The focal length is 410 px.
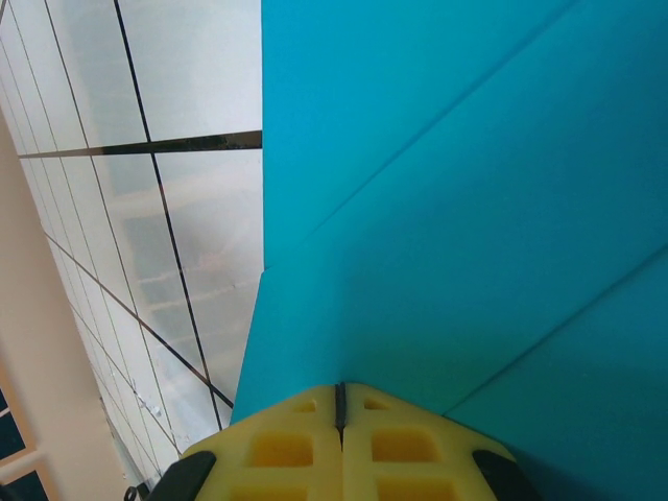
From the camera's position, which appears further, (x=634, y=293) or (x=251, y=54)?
(x=251, y=54)

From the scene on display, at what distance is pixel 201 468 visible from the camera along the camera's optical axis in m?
0.060

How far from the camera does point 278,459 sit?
0.238 ft

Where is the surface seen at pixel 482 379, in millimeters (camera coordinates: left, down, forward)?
(-23, 19, 63)

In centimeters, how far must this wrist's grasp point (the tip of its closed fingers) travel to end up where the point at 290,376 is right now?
2.2

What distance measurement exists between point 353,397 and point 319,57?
6.3 cm

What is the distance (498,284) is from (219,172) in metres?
0.080

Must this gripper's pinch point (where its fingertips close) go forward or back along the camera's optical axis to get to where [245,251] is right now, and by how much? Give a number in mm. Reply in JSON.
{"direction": "forward", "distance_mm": 20}

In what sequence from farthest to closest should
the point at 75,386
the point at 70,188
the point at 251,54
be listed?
the point at 75,386
the point at 70,188
the point at 251,54

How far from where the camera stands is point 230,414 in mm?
169

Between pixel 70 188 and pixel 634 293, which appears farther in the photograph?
pixel 70 188

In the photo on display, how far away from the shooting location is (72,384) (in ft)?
2.101

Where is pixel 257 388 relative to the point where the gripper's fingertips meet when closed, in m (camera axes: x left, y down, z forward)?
(0.027, 0.009, 0.039)

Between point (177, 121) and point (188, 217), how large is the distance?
0.032m

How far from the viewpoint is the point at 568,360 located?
5.2cm

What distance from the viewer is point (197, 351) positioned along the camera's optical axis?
17.6cm

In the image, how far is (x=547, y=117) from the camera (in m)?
0.046

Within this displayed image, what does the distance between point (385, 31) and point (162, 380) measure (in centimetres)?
24.7

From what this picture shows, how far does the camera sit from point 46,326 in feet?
1.958

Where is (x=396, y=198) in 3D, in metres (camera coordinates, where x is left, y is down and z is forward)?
(-0.010, -0.009, 0.066)

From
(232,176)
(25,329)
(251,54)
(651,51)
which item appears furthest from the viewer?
(25,329)

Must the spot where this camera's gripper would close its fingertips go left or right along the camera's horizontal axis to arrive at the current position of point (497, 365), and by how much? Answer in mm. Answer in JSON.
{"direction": "right", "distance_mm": 22}

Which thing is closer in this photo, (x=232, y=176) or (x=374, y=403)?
(x=374, y=403)

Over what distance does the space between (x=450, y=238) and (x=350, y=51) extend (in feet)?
0.107

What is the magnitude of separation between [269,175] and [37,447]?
77.0 cm

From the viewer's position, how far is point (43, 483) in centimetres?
65.2

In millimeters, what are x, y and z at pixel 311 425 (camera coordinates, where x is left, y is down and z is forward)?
(4, 30, 71)
